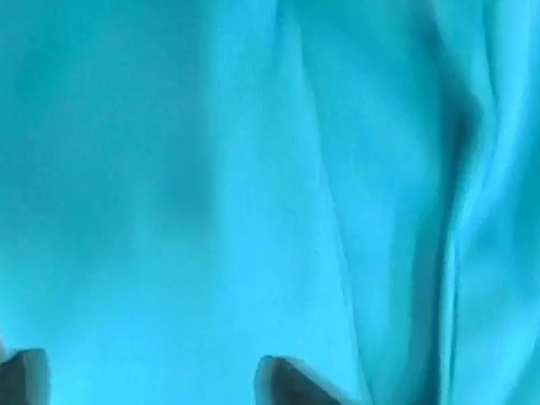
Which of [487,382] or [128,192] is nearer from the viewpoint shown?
[128,192]

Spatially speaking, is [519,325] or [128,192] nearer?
[128,192]

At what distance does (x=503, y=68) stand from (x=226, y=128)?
0.067 metres

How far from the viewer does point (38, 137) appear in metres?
0.161

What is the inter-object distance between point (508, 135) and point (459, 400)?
0.259 feet

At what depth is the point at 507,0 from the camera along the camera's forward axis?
0.172 m

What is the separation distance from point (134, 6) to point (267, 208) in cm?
5.9

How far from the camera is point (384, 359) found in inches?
7.99

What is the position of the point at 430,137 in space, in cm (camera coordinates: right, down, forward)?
(3.9, -1.6, 18.4)

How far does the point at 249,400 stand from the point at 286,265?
45mm

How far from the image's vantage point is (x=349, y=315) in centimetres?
19.4

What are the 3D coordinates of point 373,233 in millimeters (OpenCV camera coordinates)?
(27, 9, 189)

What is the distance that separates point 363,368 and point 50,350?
0.089 m

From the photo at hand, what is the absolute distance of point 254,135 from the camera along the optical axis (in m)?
0.173

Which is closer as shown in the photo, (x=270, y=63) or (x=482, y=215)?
(x=270, y=63)

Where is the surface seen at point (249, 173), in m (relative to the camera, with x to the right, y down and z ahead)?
(-0.006, -0.007, 0.176)

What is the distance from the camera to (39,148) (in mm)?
162

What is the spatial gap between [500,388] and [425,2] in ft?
0.376

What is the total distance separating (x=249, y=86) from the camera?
16.9cm

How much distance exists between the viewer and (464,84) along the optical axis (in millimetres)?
177

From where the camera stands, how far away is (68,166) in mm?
166
